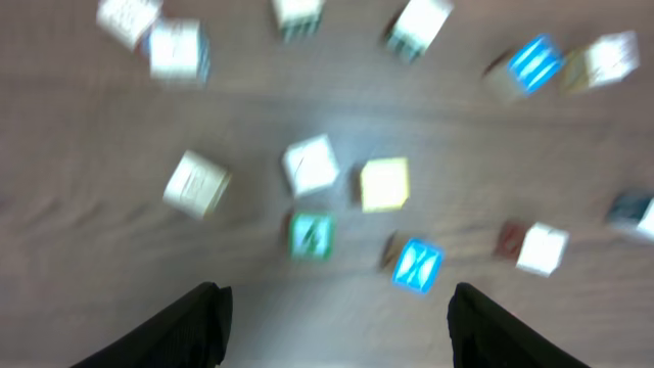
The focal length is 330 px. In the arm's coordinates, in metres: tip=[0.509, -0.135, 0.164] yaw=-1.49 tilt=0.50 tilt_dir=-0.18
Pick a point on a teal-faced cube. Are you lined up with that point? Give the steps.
Teal-faced cube: pixel (312, 225)
Going straight down, the gripper lands at: (299, 237)
Gap right in the image ≈ 0.009 m
Gap up in the image ≈ 0.008 m
Image right, in the arm's axes = (cos(yaw), sin(yaw)) = (cos(-1.49), sin(-1.49)) = (0.081, -0.997)
Image up, in the arm's axes = (-sin(yaw), cos(yaw)) = (0.997, 0.081)
Move = gap right × image right + gap up × image up = 0.009 × (0.081, -0.997) + 0.008 × (0.997, 0.081) = (0.009, -0.008) m
Goal = tip + move = (0.509, -0.135) + (0.009, -0.008) = (0.518, -0.143) m
Length of the move = √(0.009² + (-0.008)²) = 0.012 m
Lined up (within 0.02 m)? 0.012 < 0.02, so yes
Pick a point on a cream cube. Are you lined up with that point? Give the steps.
Cream cube: pixel (198, 182)
Going straight down, the gripper lands at: (299, 237)
Gap right in the image ≈ -0.068 m
Gap up in the image ≈ 0.038 m
Image right, in the arm's axes = (cos(yaw), sin(yaw)) = (cos(-1.49), sin(-1.49)) = (0.081, -0.997)
Image up, in the arm's axes = (-sin(yaw), cos(yaw)) = (0.997, 0.081)
Move = gap right × image right + gap up × image up = -0.068 × (0.081, -0.997) + 0.038 × (0.997, 0.081) = (0.032, 0.071) m
Goal = tip + move = (0.509, -0.135) + (0.032, 0.071) = (0.541, -0.064) m
Length of the move = √(0.032² + 0.071²) = 0.078 m
Lined up (within 0.02 m)? 0.078 ≥ 0.02, so no
